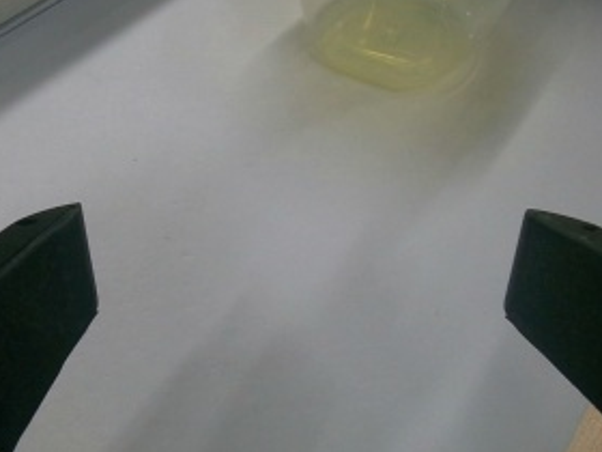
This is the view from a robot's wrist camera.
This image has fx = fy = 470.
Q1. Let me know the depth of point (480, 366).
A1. 142 millimetres.

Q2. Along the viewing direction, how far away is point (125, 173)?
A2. 170 millimetres.

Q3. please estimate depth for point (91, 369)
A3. 132 millimetres.

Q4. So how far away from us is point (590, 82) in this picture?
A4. 213 millimetres.

